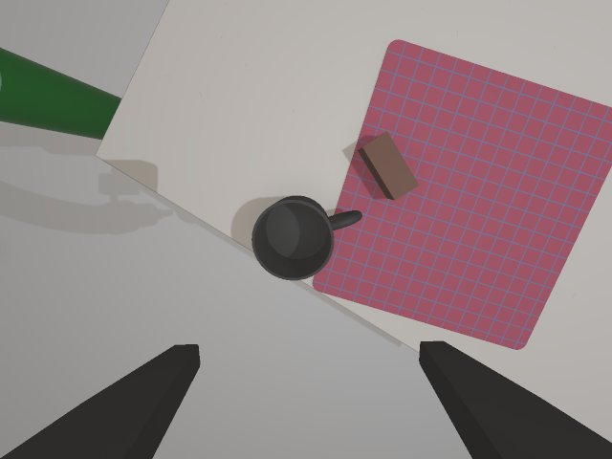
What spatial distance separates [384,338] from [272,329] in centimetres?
55.1

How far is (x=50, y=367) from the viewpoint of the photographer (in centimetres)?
149.3

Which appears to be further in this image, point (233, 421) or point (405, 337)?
point (233, 421)

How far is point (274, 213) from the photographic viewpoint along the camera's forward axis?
368 mm

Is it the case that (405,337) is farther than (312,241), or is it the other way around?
(405,337)

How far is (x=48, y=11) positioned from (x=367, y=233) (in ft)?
5.519

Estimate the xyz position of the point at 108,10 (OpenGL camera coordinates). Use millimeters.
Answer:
(-813, 904, -1198)

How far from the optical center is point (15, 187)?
133.7cm

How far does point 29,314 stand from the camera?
1445mm

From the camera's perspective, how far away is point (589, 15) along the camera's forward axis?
32.6 cm

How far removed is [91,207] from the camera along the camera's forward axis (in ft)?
4.407

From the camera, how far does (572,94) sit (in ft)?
1.118

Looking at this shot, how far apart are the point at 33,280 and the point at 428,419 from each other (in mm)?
2079

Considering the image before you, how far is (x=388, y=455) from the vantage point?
1.529m

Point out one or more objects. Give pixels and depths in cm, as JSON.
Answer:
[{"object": "block", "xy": [388, 166], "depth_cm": 32.1}, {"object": "mug", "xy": [296, 237], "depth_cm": 37.3}]

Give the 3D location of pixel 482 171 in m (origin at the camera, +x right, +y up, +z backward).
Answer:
(0.216, 0.071, -0.357)

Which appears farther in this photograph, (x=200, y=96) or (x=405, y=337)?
(x=405, y=337)

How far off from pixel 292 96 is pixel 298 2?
10.1cm
